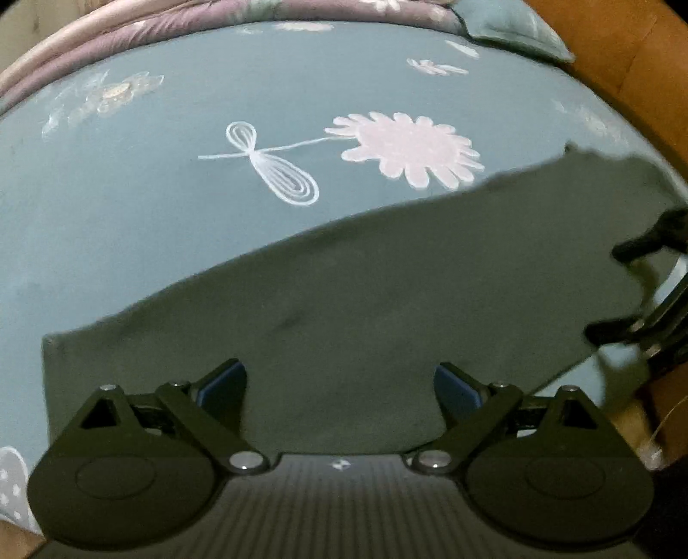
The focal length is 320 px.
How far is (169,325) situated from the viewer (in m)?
0.154

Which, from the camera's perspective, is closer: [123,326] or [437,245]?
[123,326]

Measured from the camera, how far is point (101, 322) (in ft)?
0.495

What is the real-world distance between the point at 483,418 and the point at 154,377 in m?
0.148

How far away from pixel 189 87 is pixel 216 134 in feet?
0.586

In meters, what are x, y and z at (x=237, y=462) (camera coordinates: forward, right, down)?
(0.061, -0.023, 0.038)

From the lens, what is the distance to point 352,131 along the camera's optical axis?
27.9 cm

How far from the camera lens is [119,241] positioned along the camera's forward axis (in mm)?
189

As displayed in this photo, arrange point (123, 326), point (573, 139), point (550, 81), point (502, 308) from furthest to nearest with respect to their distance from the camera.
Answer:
1. point (550, 81)
2. point (573, 139)
3. point (502, 308)
4. point (123, 326)

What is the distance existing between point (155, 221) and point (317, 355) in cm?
15.4

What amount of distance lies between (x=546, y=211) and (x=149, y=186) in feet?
1.085

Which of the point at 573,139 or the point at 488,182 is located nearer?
the point at 488,182

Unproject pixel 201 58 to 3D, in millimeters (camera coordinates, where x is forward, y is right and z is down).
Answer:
(426, -252, -418)

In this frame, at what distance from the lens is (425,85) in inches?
14.92

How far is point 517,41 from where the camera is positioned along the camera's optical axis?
0.648m

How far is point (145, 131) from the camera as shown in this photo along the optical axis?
27.3 centimetres

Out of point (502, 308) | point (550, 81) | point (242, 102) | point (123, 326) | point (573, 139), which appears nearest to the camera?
point (123, 326)

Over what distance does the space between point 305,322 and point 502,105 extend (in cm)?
45.2

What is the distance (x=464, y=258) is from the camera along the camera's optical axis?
0.623 feet

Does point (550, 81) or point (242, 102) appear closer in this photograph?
point (242, 102)

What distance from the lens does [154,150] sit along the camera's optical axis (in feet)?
0.822

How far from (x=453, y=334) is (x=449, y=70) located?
514 mm

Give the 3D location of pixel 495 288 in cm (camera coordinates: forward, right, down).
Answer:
(18.1, 9.5, -0.1)
